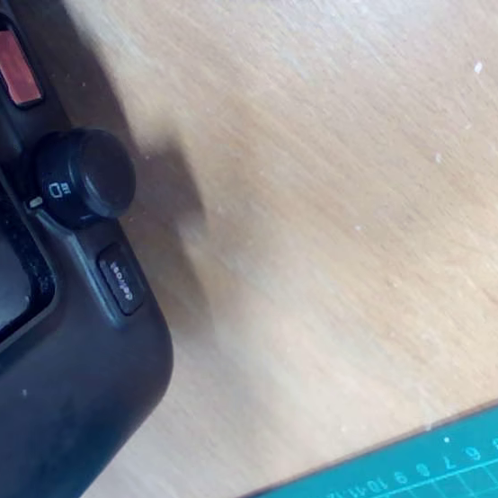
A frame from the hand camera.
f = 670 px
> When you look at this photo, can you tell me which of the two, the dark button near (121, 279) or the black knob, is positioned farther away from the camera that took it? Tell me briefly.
Probably the dark button.
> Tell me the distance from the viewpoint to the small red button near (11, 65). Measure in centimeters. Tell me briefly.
Maybe 25.4 centimetres.
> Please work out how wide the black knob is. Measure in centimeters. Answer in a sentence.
I'd say 3.8 centimetres.
